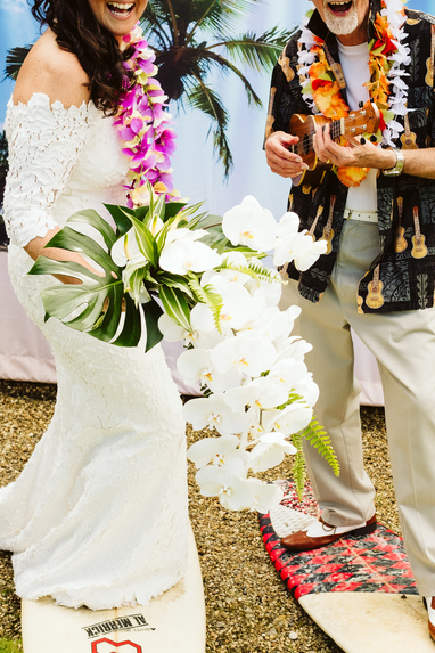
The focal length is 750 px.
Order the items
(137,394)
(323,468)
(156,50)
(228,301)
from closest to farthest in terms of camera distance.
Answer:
(228,301), (137,394), (323,468), (156,50)

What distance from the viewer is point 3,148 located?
4.33m

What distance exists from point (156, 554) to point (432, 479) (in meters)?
0.89

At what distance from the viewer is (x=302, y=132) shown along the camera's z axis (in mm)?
2482

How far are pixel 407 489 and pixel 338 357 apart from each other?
1.73 ft

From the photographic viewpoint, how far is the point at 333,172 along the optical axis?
2.42 metres

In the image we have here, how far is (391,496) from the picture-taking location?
11.3 ft

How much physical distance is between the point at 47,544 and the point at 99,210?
1.10 metres

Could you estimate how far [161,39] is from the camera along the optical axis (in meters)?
4.06

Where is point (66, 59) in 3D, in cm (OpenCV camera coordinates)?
(-42, -74, 206)

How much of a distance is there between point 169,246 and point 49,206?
0.97 metres

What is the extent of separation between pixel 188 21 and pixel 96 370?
8.34 ft

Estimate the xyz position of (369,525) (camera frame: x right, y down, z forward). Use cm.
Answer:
(59, 77, 289)

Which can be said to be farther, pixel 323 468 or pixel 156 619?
pixel 323 468

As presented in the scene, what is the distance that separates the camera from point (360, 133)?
224cm

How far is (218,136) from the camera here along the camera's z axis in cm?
412

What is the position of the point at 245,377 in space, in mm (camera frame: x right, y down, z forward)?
(44, 80, 1174)

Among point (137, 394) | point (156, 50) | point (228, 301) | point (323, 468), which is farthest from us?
point (156, 50)

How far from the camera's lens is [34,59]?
2063mm

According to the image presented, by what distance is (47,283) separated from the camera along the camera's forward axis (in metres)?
2.20

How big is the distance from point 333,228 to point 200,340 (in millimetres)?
1307

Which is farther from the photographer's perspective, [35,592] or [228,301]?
[35,592]
